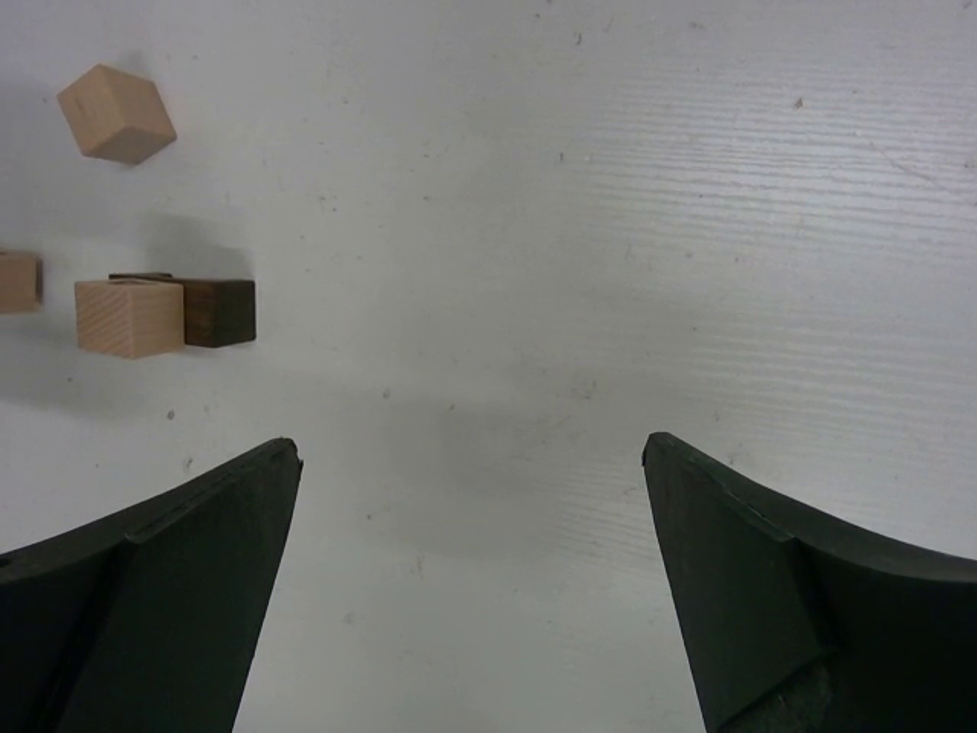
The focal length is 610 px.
Operator: Width of the loose cube at (x=116, y=112) greater than 92 mm? True or false?
Robot: false
Operator: Need depth of the tan block at (x=130, y=316) from the camera. Use mm. Leave out the unit.
Robot: 241
